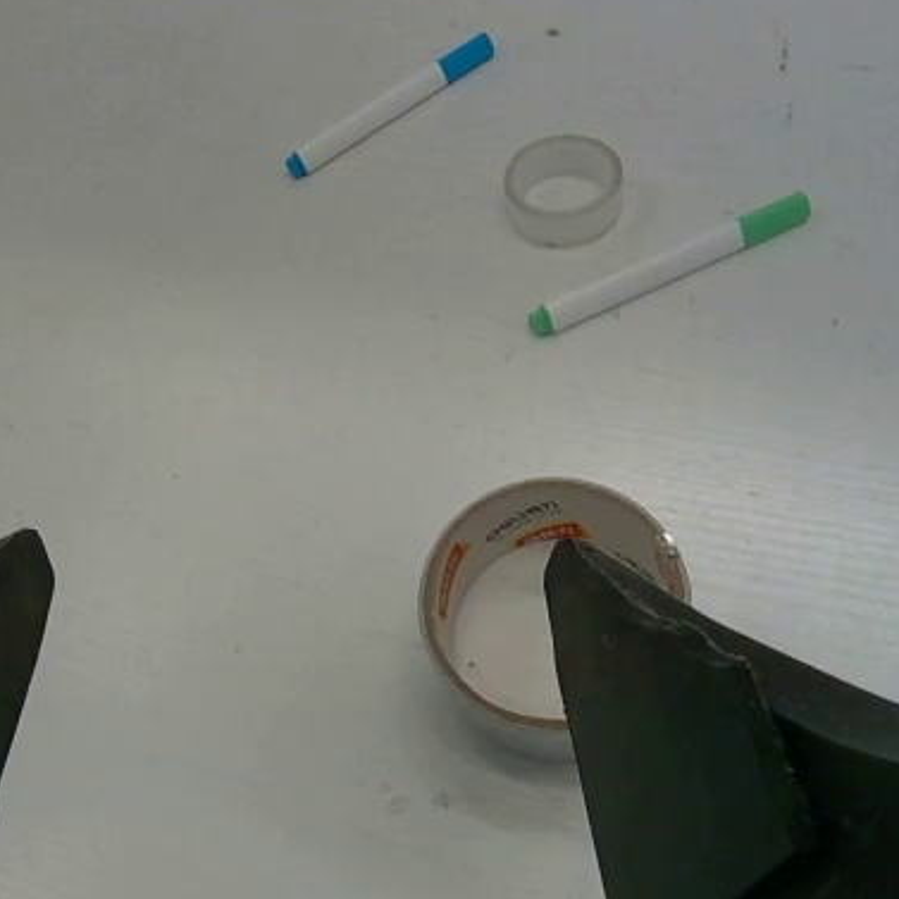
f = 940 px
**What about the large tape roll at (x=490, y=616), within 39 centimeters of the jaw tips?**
yes

